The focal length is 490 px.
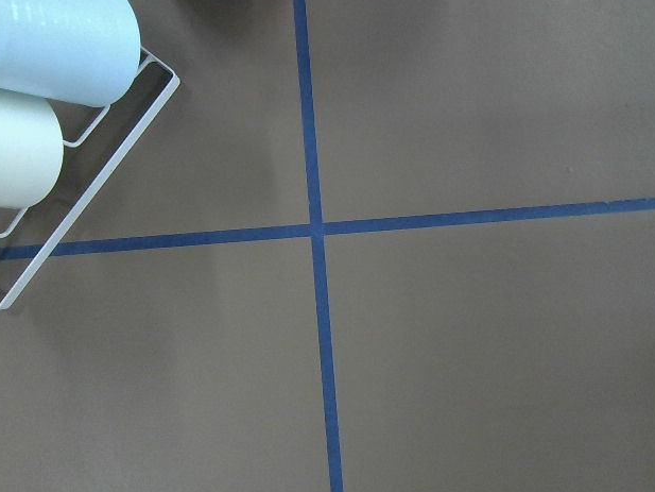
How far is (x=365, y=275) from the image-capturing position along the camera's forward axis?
1.262 ft

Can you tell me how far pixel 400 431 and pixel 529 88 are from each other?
0.288 meters

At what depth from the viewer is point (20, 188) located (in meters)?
0.280

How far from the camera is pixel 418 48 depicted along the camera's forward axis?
39.1 centimetres

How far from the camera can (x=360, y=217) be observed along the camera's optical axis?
386 mm

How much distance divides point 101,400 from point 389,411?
8.69 inches

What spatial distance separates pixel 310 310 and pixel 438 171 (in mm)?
148

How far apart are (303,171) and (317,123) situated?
3.9 centimetres

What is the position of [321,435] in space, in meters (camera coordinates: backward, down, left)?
(-0.380, 0.146, 0.005)

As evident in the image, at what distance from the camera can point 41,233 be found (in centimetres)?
37.9

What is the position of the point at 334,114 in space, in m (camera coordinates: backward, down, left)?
(-0.388, -0.103, -0.006)

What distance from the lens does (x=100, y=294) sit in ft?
1.245

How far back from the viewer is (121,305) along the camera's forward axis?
38.0 centimetres

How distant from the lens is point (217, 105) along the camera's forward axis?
0.386m

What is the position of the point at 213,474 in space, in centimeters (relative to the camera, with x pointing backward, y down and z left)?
(-37.7, 17.5, 8.7)

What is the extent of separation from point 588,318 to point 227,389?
0.944 ft

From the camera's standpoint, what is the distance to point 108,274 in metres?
0.380

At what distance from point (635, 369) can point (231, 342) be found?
318 millimetres
